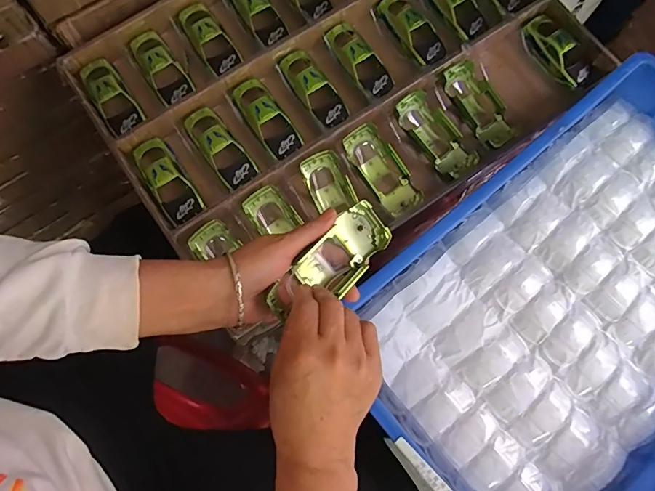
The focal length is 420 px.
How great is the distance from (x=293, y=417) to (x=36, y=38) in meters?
0.591

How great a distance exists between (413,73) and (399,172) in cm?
14.8

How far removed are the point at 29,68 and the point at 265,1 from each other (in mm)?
339

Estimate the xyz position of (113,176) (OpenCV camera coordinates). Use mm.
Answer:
(-437, -140, 858)

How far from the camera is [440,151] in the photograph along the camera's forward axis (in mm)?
600

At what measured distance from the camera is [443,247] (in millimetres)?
517

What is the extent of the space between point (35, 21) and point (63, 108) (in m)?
0.162

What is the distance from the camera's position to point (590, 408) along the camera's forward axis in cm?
47.9

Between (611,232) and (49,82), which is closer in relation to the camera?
(611,232)

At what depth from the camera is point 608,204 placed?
52.9 centimetres

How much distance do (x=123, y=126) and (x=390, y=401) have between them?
0.500 meters

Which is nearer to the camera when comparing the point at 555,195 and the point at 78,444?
the point at 78,444

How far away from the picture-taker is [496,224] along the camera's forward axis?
1.735 ft

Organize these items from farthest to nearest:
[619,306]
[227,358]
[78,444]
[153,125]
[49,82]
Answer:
[227,358]
[49,82]
[153,125]
[619,306]
[78,444]

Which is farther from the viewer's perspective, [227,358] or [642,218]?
[227,358]

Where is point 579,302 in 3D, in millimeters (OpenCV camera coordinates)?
(306, 69, 508)

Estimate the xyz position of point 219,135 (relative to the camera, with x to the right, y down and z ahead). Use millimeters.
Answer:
(-143, -147, 559)

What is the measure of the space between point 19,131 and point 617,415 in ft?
3.050

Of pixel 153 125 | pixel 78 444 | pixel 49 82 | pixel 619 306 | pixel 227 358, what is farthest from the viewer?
pixel 227 358

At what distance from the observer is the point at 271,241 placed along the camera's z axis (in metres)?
0.353

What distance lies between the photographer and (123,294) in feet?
0.988

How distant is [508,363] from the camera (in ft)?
1.560
